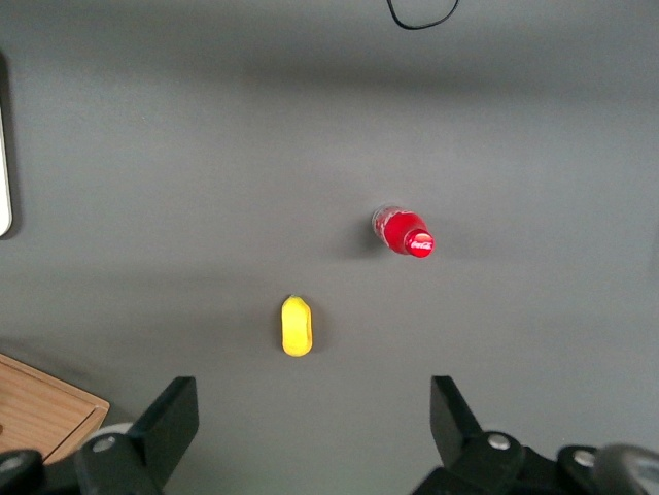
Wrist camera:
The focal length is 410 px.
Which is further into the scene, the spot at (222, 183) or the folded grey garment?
Not visible
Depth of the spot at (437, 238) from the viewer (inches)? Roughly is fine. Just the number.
24
